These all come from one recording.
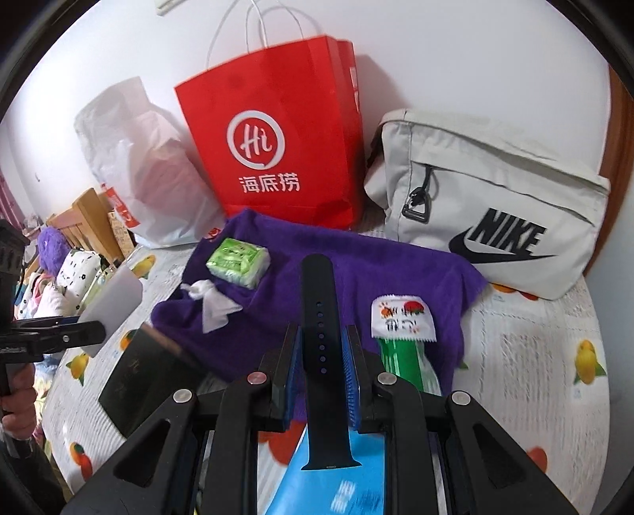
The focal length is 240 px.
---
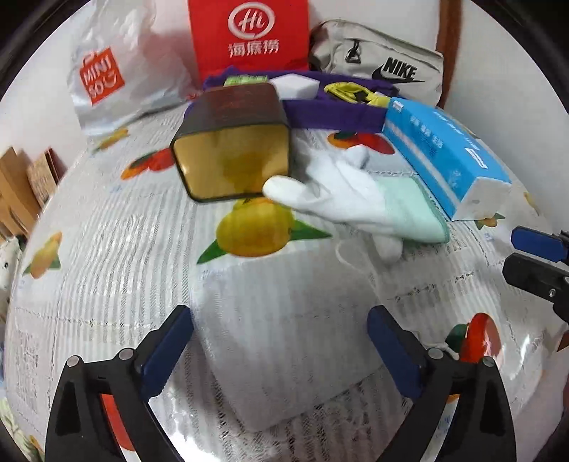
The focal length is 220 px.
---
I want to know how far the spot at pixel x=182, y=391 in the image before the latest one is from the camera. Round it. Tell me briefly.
Somewhere near 6 cm.
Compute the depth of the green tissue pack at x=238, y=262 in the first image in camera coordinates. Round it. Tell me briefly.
Estimated at 30 cm.
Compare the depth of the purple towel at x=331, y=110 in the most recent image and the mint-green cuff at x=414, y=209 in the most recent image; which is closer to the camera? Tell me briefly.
The nearer one is the mint-green cuff.
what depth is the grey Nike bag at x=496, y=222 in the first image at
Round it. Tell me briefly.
I'd estimate 21 cm.
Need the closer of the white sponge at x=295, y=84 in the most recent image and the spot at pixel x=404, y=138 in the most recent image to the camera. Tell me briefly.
The closer one is the spot at pixel x=404, y=138 in the most recent image.
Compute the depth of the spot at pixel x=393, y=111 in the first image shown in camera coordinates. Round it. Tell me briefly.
The spot at pixel x=393, y=111 in the first image shown sits about 23 cm away.
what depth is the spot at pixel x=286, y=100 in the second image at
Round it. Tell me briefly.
The spot at pixel x=286, y=100 in the second image sits about 21 cm away.
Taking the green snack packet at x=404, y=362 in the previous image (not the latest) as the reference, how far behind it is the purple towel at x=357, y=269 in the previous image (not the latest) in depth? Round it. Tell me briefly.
About 11 cm further away.
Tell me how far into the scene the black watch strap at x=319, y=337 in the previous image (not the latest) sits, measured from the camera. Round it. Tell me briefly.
Roughly 12 cm.
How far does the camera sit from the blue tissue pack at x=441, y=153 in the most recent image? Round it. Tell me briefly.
Its depth is about 14 cm.
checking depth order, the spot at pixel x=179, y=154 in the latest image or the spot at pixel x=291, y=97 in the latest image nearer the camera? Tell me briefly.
The spot at pixel x=179, y=154 in the latest image is closer to the camera.
